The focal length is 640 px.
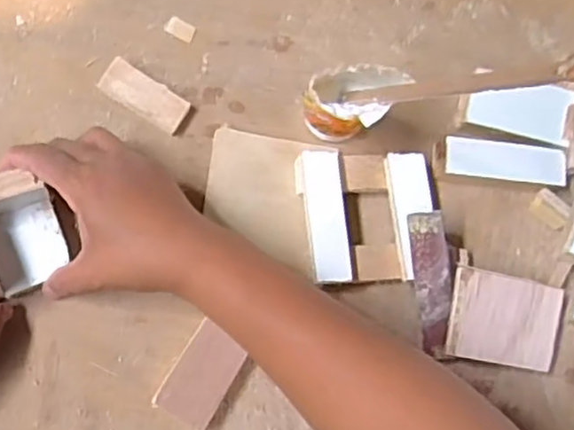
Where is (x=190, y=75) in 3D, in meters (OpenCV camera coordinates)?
(-0.073, -0.101, 0.476)

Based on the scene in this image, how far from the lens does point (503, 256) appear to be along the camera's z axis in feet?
1.63

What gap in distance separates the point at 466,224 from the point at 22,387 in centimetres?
33.5

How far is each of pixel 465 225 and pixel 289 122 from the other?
14.8 cm

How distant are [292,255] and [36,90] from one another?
0.711 ft

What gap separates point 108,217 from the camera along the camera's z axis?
0.36 m

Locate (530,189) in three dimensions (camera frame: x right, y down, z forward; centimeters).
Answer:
(17.0, -1.6, 50.7)

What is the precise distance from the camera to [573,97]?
514 mm

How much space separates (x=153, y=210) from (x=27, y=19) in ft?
0.66

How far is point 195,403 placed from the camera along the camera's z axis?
40.6 centimetres

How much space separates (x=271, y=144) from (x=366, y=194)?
77 mm

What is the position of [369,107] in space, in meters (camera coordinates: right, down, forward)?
(0.049, -0.066, 0.432)

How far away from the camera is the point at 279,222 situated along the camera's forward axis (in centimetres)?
45.5

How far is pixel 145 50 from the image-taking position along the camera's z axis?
47.2 cm

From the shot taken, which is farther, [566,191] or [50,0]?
[566,191]

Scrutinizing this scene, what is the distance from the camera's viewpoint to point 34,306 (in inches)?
16.20

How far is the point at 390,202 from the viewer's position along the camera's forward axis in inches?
18.68

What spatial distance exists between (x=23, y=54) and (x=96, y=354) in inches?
8.74

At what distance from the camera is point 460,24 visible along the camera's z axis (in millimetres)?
536

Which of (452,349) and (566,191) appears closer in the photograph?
(452,349)
